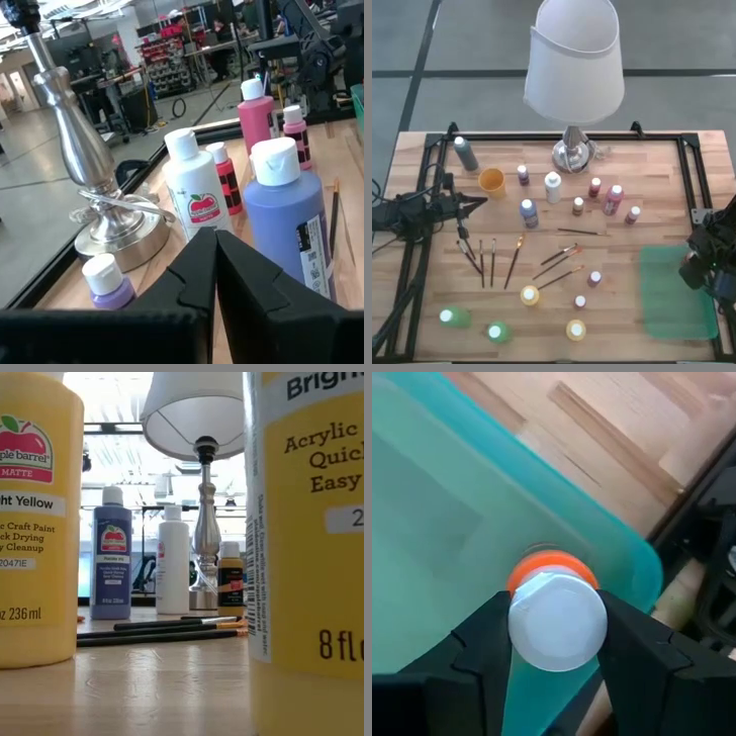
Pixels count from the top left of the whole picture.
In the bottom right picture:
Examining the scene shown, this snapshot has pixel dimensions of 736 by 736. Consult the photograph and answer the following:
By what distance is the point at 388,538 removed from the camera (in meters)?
0.180

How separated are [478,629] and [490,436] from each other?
5.39 inches

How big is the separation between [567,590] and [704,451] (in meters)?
0.157

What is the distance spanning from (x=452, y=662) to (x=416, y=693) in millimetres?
28

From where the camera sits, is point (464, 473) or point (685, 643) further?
point (464, 473)

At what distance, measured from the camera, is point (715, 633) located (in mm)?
168

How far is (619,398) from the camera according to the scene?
0.191 metres

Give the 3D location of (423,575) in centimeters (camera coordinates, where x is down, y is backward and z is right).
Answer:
(1.3, -18.5, -7.6)

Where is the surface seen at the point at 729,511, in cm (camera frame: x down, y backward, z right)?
(-1.8, -14.3, 7.3)

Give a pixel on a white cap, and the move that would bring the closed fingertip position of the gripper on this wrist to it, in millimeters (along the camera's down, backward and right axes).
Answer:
(557, 626), offset (2, 20, -1)

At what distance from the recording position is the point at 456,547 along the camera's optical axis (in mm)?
186

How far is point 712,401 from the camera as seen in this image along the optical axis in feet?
0.651

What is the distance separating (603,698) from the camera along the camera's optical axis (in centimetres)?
20.6

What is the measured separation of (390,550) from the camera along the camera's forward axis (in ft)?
0.594

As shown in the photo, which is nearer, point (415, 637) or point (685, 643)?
point (685, 643)

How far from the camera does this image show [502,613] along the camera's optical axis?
0.086 meters

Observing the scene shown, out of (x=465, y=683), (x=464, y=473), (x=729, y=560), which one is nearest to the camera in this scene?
(x=465, y=683)

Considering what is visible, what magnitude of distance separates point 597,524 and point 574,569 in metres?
0.093
